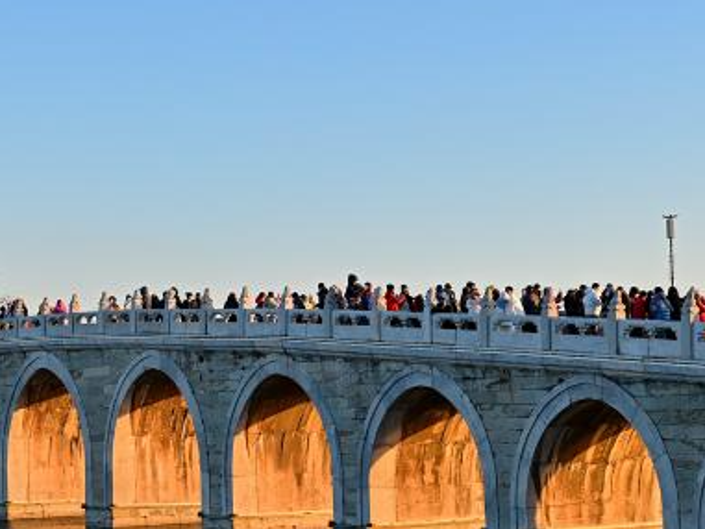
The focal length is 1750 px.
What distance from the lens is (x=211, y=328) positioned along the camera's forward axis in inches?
1360

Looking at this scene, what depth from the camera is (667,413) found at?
83.6ft

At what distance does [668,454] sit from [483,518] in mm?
6820

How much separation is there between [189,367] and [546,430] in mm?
10051

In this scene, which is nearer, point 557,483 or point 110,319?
point 557,483

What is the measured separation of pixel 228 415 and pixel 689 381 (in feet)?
37.9

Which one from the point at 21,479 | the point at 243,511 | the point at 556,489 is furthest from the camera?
the point at 21,479

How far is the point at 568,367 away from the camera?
26.9 m

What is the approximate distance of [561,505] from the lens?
2876cm

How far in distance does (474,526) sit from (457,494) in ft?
2.56

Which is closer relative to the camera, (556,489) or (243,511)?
(556,489)

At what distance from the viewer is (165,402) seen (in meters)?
38.4

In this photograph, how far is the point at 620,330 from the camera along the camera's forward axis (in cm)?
2620

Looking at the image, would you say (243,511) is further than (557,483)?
Yes

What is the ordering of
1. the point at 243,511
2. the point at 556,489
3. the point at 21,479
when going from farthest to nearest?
1. the point at 21,479
2. the point at 243,511
3. the point at 556,489

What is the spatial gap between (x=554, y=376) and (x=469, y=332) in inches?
78.5

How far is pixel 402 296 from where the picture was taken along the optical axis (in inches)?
1266

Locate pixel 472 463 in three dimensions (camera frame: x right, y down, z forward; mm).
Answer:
(2291, 3801, 33371)

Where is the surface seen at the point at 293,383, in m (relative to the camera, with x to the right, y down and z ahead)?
(-1.15, 2.31, 33.76)

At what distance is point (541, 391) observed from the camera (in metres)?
27.5

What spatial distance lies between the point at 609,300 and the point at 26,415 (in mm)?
19594

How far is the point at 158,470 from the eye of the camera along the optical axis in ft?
127

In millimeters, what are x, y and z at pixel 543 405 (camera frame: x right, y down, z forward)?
(2983, 2227, 27530)
